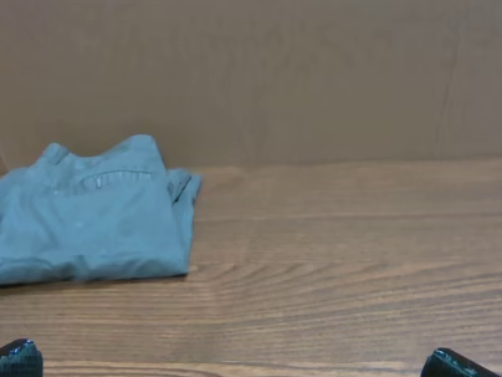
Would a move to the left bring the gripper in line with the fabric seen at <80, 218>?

Yes.

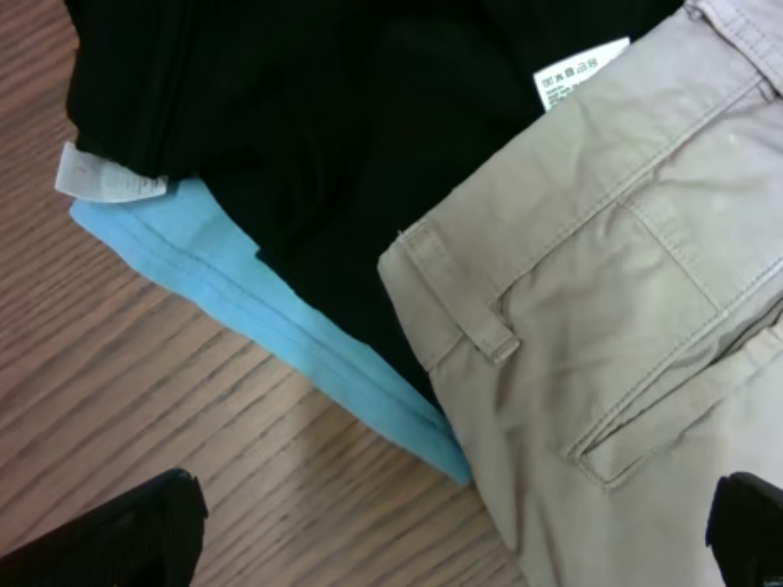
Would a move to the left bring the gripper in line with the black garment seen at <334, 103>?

Yes.

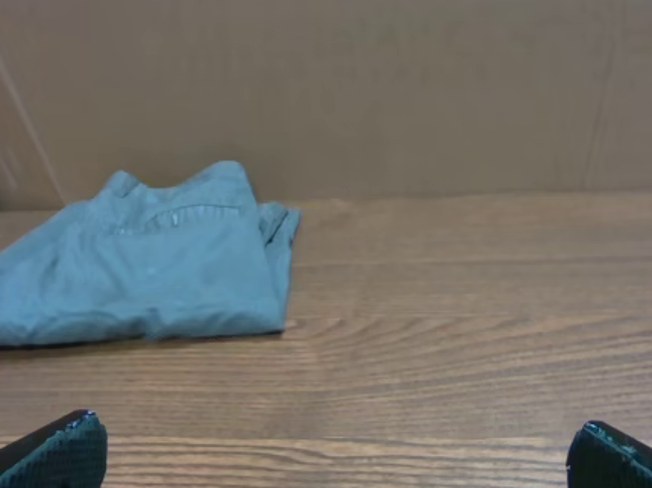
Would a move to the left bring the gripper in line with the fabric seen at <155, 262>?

Yes.

